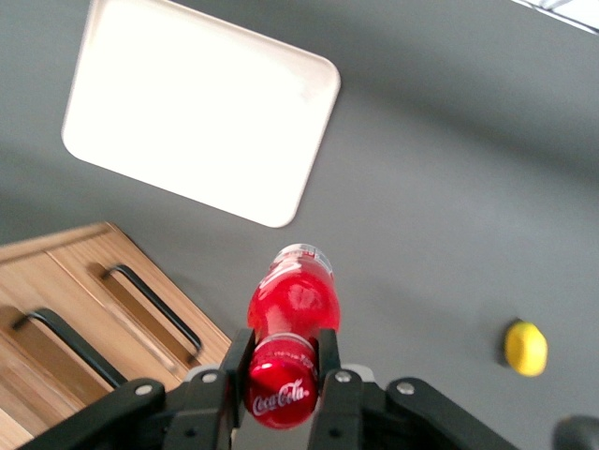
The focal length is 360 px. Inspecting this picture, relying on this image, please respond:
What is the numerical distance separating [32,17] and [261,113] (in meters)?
0.368

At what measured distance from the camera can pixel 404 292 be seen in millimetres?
598

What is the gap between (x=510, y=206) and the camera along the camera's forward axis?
1.880ft

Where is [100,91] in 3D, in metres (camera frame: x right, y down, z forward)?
(-0.312, -0.206, 0.550)

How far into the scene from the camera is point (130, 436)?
9.6 centimetres

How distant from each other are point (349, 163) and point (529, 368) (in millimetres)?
432

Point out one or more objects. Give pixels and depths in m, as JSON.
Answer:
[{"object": "coke bottle", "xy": [287, 360], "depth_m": 0.118}]

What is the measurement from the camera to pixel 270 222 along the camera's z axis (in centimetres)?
57.9

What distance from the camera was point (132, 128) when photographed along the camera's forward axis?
1.833 ft

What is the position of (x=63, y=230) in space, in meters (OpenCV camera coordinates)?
(-0.395, 0.008, 0.587)

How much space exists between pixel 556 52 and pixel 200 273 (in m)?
0.648

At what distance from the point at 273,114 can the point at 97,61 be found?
279mm

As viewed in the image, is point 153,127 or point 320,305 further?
point 153,127

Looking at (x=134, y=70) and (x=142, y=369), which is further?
(x=134, y=70)

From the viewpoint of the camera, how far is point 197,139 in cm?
56.0

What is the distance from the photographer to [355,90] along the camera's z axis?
0.546 metres

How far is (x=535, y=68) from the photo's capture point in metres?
0.538

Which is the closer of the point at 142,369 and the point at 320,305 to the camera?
the point at 320,305
